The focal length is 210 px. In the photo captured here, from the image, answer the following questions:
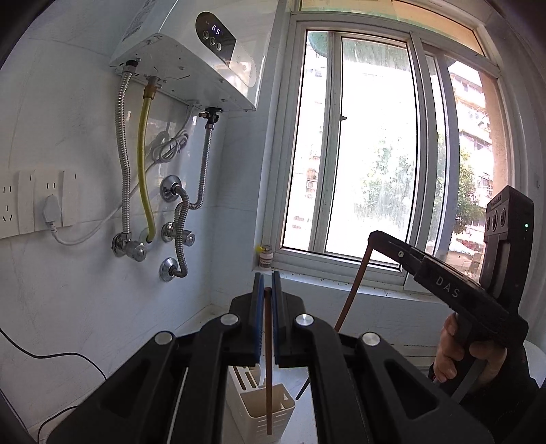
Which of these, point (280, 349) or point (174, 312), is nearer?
point (280, 349)

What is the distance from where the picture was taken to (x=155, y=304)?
1.498 feet

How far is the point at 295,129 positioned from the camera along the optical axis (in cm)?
64.0

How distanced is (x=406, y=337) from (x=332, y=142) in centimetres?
71.6

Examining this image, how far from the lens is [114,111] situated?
251 mm

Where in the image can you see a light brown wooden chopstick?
[269,369]

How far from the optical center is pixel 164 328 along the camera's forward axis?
495 mm

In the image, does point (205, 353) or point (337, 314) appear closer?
point (205, 353)

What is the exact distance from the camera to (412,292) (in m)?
0.563

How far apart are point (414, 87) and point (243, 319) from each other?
863mm

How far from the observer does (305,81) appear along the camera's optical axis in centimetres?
62.1

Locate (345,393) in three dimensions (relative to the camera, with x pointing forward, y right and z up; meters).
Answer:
(0.044, 0.022, -0.048)

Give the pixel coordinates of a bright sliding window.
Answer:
(375, 143)

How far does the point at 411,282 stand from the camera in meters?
0.555

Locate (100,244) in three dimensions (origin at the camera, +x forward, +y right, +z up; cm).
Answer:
(29.2, -31.1, -2.7)

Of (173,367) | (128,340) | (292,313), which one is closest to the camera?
(173,367)

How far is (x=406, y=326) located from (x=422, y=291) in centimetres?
13.0

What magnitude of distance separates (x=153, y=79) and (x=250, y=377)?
21.72 inches

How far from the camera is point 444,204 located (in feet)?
1.711
